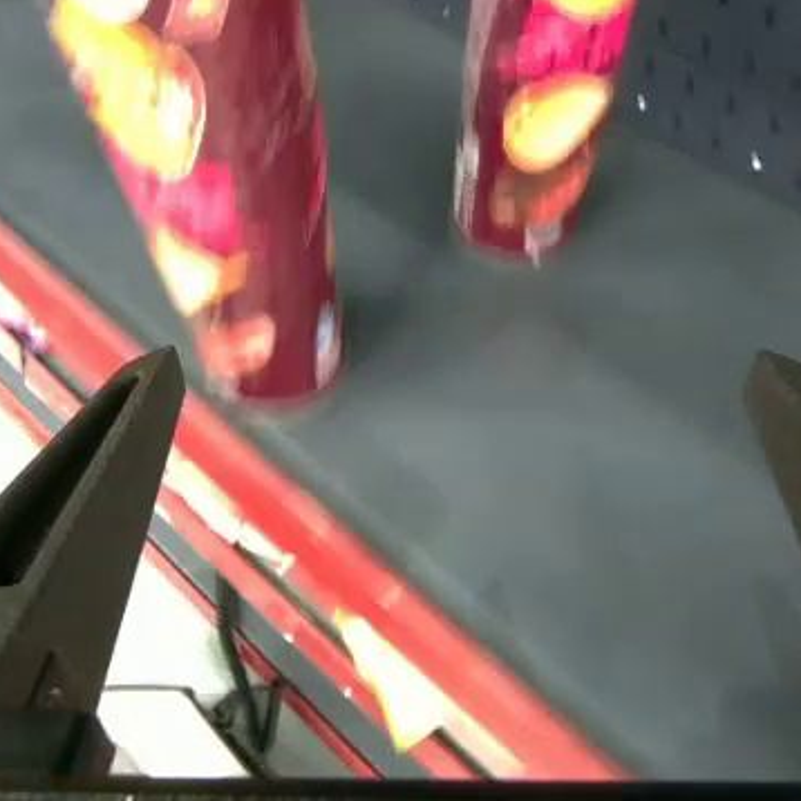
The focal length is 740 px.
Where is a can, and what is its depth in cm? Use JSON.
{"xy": [544, 39], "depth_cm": 26.8}
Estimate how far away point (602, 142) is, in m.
0.416
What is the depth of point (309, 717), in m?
1.064
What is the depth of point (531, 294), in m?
0.357
